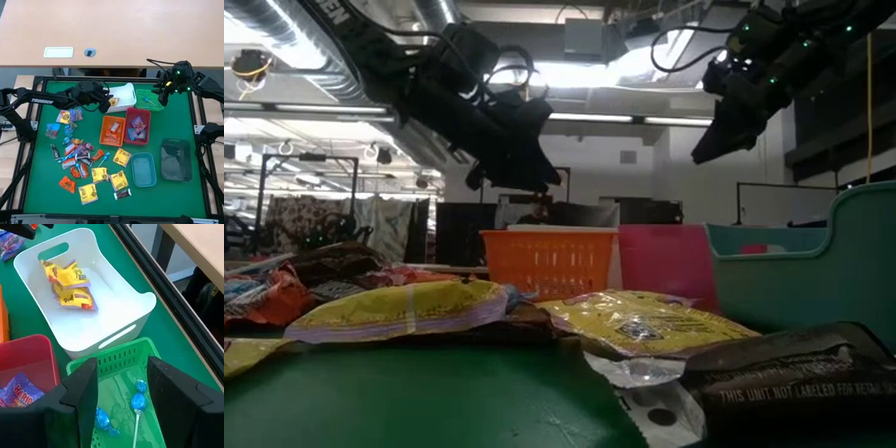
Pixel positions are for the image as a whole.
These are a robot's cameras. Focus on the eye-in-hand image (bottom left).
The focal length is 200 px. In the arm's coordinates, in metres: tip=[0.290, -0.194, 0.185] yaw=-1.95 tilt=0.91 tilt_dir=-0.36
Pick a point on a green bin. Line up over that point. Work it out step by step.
Green bin: at (115, 364)
Going straight down, the gripper lands at: (113, 422)
Error right in the image ≈ 0.003 m
Error up in the image ≈ 0.072 m
Image right, in the arm's axes = (cos(yaw), sin(yaw)) = (cos(-1.95), sin(-1.95)) = (-0.370, -0.929)
Image up, in the arm's axes = (-sin(yaw), cos(yaw)) = (0.929, -0.370)
Move = error right * image right + error up * image up = 0.003 * (-0.370, -0.929) + 0.072 * (0.929, -0.370) = (0.066, -0.029) m
Target = tip + move = (0.290, -0.194) + (0.066, -0.029) = (0.356, -0.223) m
Distance to move = sqrt(0.066^2 + (-0.029)^2) = 0.072 m
Already lined up (within 0.02 m)? 0.072 >= 0.02, so no
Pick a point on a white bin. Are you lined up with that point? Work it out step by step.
White bin: at (109, 305)
Going straight down, the gripper lands at: (113, 422)
Error right in the image ≈ -0.004 m
Error up in the image ≈ 0.183 m
Image right, in the arm's axes = (cos(yaw), sin(yaw)) = (cos(-1.95), sin(-1.95)) = (-0.370, -0.929)
Image up, in the arm's axes = (-sin(yaw), cos(yaw)) = (0.929, -0.370)
Move = error right * image right + error up * image up = -0.004 * (-0.370, -0.929) + 0.183 * (0.929, -0.370) = (0.171, -0.064) m
Target = tip + move = (0.290, -0.194) + (0.171, -0.064) = (0.461, -0.258) m
Distance to move = sqrt(0.171^2 + (-0.064)^2) = 0.183 m
Lined up (within 0.02 m)? 0.183 >= 0.02, so no
